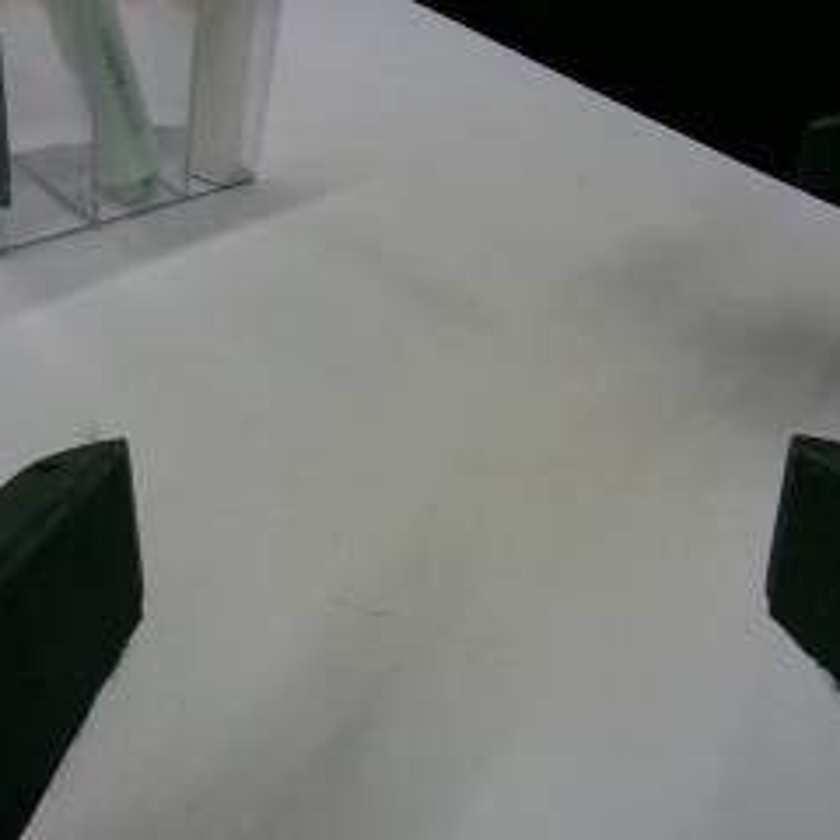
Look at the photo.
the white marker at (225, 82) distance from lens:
288 millimeters.
